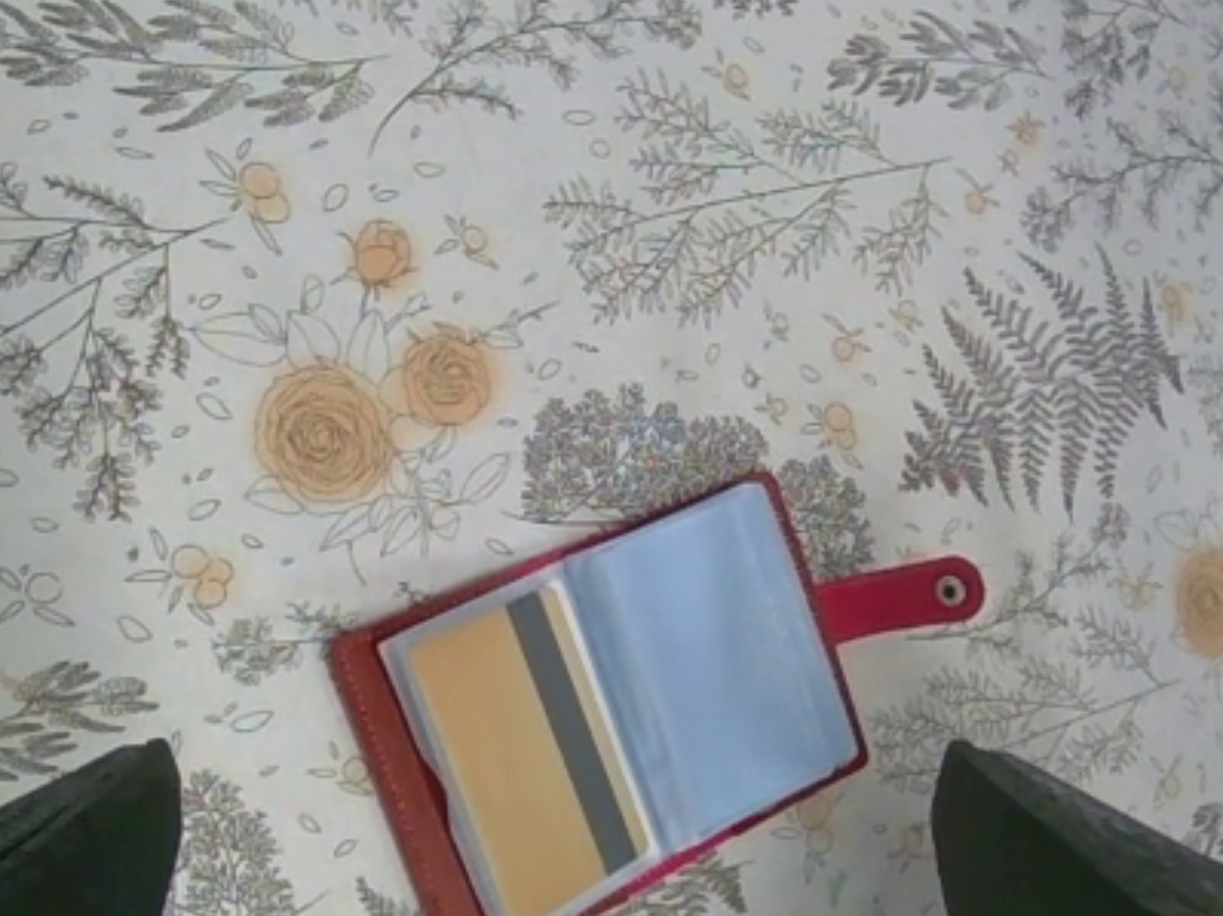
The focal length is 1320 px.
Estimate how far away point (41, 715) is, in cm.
32.8
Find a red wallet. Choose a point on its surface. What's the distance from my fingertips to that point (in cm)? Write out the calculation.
Where the fingertips would meet: pixel (563, 780), depth ≈ 14.9 cm
Red wallet: pixel (924, 592), depth ≈ 42.4 cm
Forward = object depth - fingertip depth = 42.4 - 14.9 = 27.5 cm
Right of the fingertips ≈ 11.2 cm
Down from the fingertips ≈ -2.6 cm
Total distance = √(forward² + right² + down²) = √(27.5² + 11.2² + (-2.6)²) = 29.8 cm
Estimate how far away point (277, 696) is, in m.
0.35
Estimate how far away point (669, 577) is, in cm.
40.3
